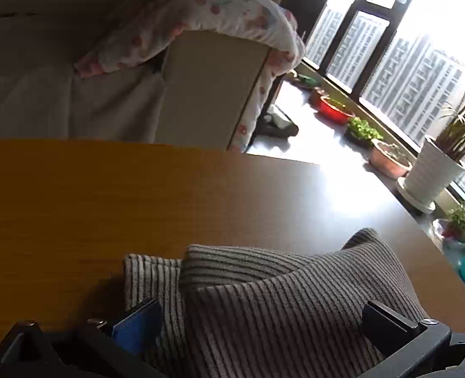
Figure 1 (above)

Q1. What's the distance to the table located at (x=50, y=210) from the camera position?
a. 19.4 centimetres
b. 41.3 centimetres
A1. a

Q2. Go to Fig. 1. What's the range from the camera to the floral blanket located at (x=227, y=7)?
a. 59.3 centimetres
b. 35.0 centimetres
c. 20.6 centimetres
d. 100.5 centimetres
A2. a

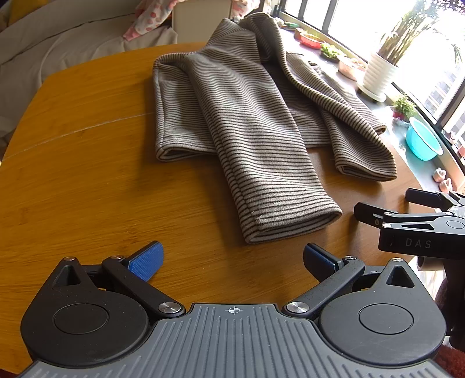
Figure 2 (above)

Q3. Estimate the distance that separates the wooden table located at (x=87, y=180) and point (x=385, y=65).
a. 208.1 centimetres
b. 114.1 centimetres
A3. a

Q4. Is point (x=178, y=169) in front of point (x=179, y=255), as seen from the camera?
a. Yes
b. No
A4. b

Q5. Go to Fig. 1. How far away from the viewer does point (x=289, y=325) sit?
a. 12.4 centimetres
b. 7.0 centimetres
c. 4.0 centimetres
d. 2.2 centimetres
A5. a

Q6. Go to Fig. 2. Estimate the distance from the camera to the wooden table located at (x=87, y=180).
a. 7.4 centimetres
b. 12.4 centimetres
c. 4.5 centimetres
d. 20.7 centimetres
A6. d

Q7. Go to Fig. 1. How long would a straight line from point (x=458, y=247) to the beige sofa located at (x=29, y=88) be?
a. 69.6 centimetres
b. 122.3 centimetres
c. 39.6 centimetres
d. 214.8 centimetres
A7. d

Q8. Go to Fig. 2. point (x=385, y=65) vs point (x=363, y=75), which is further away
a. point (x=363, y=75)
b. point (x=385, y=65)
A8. a

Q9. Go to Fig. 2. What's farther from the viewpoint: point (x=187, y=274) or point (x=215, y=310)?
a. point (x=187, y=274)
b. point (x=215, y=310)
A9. a

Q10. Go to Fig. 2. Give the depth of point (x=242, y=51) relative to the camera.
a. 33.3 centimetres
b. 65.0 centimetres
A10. a

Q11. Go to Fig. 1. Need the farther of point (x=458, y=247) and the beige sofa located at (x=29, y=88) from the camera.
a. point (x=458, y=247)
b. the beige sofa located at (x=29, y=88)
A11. a

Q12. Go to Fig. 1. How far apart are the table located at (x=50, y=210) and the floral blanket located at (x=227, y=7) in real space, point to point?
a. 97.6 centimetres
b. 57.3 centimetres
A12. b

